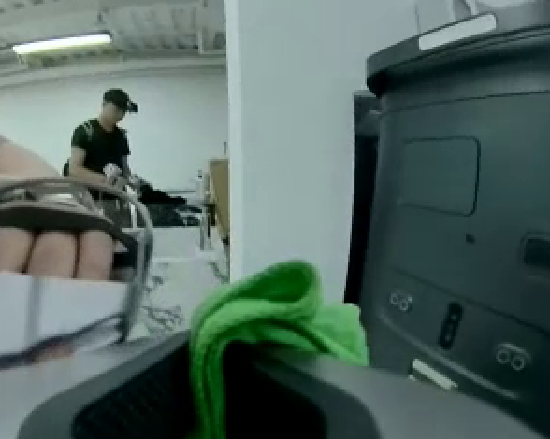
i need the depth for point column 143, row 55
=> 122.9 inches
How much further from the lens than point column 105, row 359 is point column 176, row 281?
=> 30.0 inches
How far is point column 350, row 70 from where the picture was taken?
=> 21.6 inches
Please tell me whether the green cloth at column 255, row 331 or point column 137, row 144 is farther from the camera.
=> point column 137, row 144
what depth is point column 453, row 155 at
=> 17.2 inches
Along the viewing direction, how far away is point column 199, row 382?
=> 3.7 inches
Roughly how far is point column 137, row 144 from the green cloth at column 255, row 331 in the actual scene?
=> 152.4 inches
